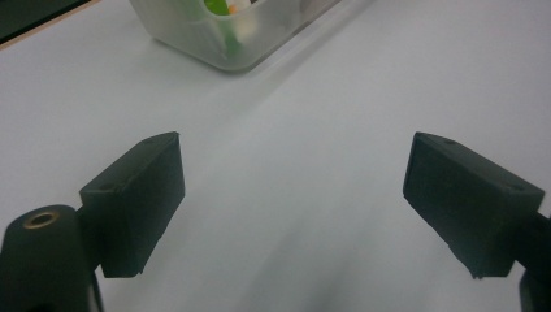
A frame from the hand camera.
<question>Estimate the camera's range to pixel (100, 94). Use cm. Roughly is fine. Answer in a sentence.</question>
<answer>Measured from the camera, pixel (100, 94) is 23 cm away.</answer>
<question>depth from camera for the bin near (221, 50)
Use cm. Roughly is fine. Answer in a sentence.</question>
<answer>The estimated depth of the bin near (221, 50) from the camera is 21 cm.</answer>
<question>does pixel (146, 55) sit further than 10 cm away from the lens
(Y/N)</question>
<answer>Y</answer>
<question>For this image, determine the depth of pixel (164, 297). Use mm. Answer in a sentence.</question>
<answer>The estimated depth of pixel (164, 297) from the camera is 131 mm.</answer>
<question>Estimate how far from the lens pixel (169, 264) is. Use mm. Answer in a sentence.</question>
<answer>The range from the camera to pixel (169, 264) is 141 mm.</answer>
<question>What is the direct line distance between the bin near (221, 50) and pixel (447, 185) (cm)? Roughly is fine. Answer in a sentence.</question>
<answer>The distance of the bin near (221, 50) from pixel (447, 185) is about 18 cm.</answer>
